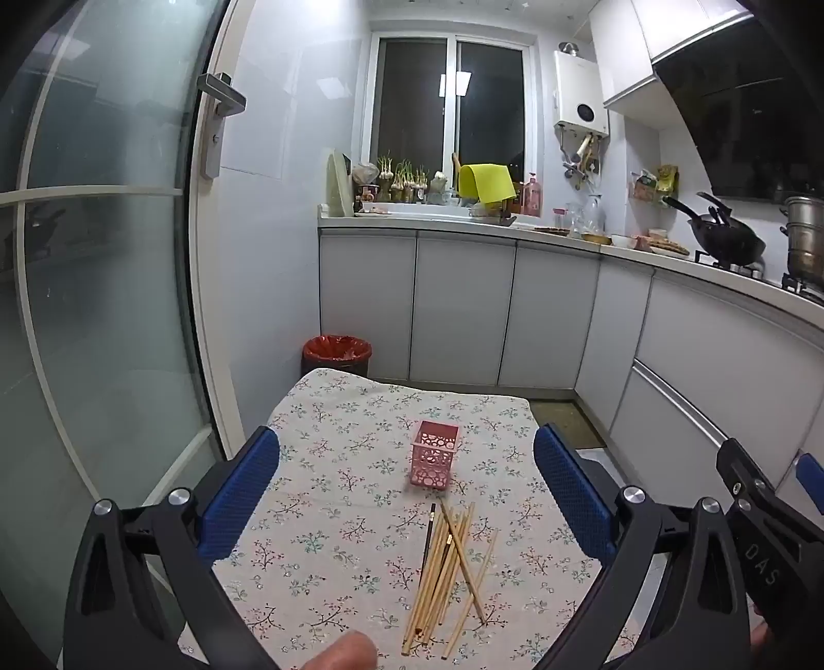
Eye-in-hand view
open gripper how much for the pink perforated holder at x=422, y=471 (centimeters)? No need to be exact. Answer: 7 centimeters
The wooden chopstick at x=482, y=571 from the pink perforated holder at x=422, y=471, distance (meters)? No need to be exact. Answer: 0.21 meters
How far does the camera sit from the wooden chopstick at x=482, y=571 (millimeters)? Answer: 350 millimeters
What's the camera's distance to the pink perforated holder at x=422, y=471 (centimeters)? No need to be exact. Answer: 51 centimeters
